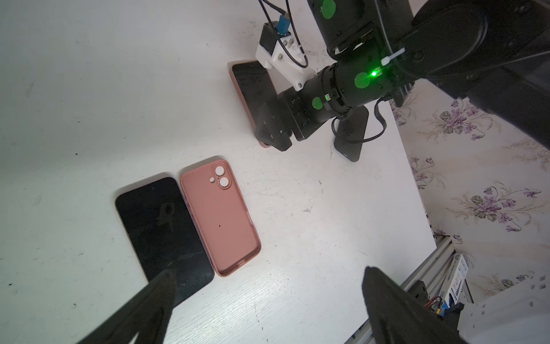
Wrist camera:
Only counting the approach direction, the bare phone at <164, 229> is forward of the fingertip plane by 13.0 cm.
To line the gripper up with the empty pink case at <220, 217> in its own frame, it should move 7.7 cm to the left and 10.3 cm down.
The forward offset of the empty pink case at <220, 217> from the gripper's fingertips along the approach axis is 16.6 cm.
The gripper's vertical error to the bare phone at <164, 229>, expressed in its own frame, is 9.1 cm down.
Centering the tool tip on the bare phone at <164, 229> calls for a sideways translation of 14.0 cm to the left.
